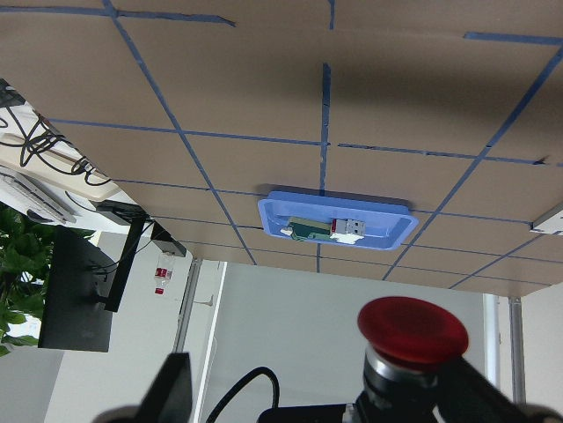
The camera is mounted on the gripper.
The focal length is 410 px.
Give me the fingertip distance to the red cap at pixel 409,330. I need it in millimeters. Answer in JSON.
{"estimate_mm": 39}
